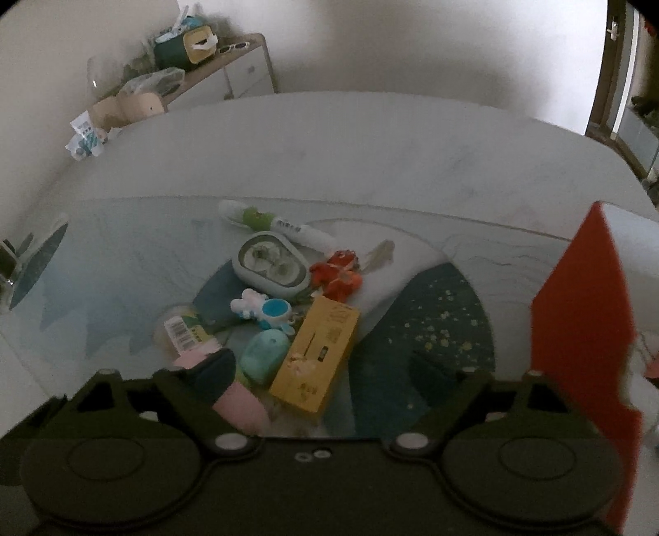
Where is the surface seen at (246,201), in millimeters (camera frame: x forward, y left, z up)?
(309, 95, 91)

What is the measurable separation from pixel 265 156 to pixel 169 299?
0.219 meters

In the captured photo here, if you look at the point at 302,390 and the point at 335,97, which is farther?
the point at 335,97

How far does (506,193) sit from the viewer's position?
0.286m

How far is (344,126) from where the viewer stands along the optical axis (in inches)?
15.19

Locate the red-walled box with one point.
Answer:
(577, 313)

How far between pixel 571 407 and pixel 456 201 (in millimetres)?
259

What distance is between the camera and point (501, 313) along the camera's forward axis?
20.9cm

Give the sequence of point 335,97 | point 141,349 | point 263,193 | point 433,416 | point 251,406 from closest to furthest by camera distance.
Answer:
1. point 433,416
2. point 251,406
3. point 141,349
4. point 263,193
5. point 335,97

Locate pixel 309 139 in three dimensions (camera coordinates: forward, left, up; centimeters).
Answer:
(37.3, 3.5, 19.6)

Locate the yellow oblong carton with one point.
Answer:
[319,352]

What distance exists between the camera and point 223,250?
0.881ft

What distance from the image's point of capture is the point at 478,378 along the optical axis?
0.084m

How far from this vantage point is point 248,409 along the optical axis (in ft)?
0.455

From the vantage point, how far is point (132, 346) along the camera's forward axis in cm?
22.5

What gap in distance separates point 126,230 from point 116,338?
0.514 feet

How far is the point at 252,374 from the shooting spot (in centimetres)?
16.3

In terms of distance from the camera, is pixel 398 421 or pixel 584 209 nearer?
pixel 398 421

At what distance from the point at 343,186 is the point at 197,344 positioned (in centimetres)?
22.3
